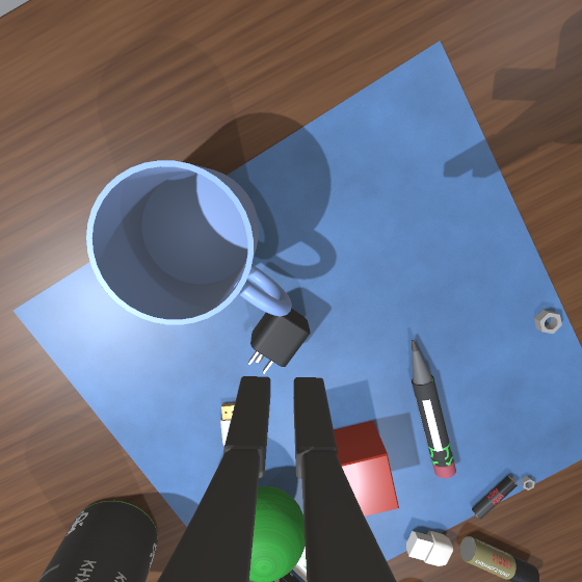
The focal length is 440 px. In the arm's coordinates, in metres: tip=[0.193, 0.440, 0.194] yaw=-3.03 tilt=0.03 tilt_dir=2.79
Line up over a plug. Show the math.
Plug: pixel (279, 338)
Where the gripper would land: (276, 267)
Gap right in the image ~ 0.002 m
Gap up in the image ~ -0.044 m
Image right, in the arm's axes = (cos(yaw), sin(yaw)) = (cos(-3.03), sin(-3.03)) = (-0.994, -0.111)
Image up, in the arm's axes = (-sin(yaw), cos(yaw)) = (0.111, -0.994)
Move = gap right * image right + gap up * image up = 0.002 * (-0.994, -0.111) + (-0.044) * (0.111, -0.994) = (-0.007, 0.044) m
Goal = tip + move = (0.193, 0.440) + (-0.007, 0.044) = (0.186, 0.484) m
Length of the move = sqrt((-0.007)**2 + 0.044**2) = 0.045 m
Already lined up (within 0.02 m)? 0.045 >= 0.02, so no
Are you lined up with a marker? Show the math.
Marker: pixel (431, 417)
Where the gripper would land: (276, 267)
Gap right in the image ~ 0.125 m
Gap up in the image ~ -0.116 m
Image right, in the arm's axes = (cos(yaw), sin(yaw)) = (cos(-3.03), sin(-3.03)) = (-0.994, -0.111)
Image up, in the arm's axes = (-sin(yaw), cos(yaw)) = (0.111, -0.994)
Move = gap right * image right + gap up * image up = 0.125 * (-0.994, -0.111) + (-0.116) * (0.111, -0.994) = (-0.137, 0.101) m
Goal = tip + move = (0.193, 0.440) + (-0.137, 0.101) = (0.056, 0.541) m
Length of the move = sqrt((-0.137)**2 + 0.101**2) = 0.170 m
Lined up (within 0.02 m)? 0.170 >= 0.02, so no
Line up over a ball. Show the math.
Ball: pixel (275, 535)
Where the gripper would land: (276, 267)
Gap right in the image ~ 0.002 m
Gap up in the image ~ -0.187 m
Image right, in the arm's axes = (cos(yaw), sin(yaw)) = (cos(-3.03), sin(-3.03)) = (-0.994, -0.111)
Image up, in the arm's axes = (-sin(yaw), cos(yaw)) = (0.111, -0.994)
Move = gap right * image right + gap up * image up = 0.002 * (-0.994, -0.111) + (-0.187) * (0.111, -0.994) = (-0.023, 0.186) m
Goal = tip + move = (0.193, 0.440) + (-0.023, 0.186) = (0.170, 0.626) m
Length of the move = sqrt((-0.023)**2 + 0.186**2) = 0.187 m
Already lined up (within 0.02 m)? 0.187 >= 0.02, so no
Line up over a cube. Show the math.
Cube: pixel (367, 467)
Where the gripper would land: (276, 267)
Gap right in the image ~ 0.068 m
Gap up in the image ~ -0.138 m
Image right, in the arm's axes = (cos(yaw), sin(yaw)) = (cos(-3.03), sin(-3.03)) = (-0.994, -0.111)
Image up, in the arm's axes = (-sin(yaw), cos(yaw)) = (0.111, -0.994)
Move = gap right * image right + gap up * image up = 0.068 * (-0.994, -0.111) + (-0.138) * (0.111, -0.994) = (-0.083, 0.130) m
Goal = tip + move = (0.193, 0.440) + (-0.083, 0.130) = (0.110, 0.570) m
Length of the move = sqrt((-0.083)**2 + 0.130**2) = 0.154 m
Already lined up (within 0.02 m)? 0.154 >= 0.02, so no
